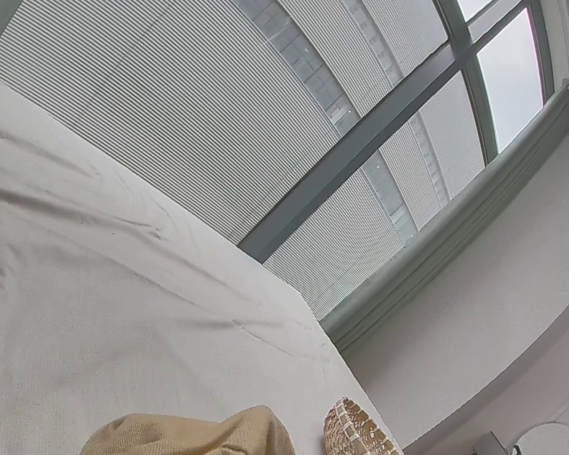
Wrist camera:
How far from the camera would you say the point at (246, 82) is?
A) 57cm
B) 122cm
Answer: B)
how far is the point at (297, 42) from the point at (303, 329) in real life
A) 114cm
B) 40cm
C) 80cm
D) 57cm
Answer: A)
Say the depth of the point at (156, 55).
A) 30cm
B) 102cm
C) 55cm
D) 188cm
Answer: B)
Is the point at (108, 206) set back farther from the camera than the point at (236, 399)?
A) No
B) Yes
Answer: B)
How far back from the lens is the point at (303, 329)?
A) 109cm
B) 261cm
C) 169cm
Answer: A)
